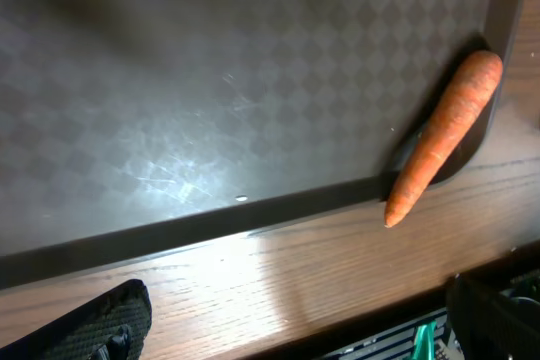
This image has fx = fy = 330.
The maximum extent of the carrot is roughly 13.2 cm.
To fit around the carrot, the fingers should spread 2.3 cm.
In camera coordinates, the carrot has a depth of 20.9 cm.
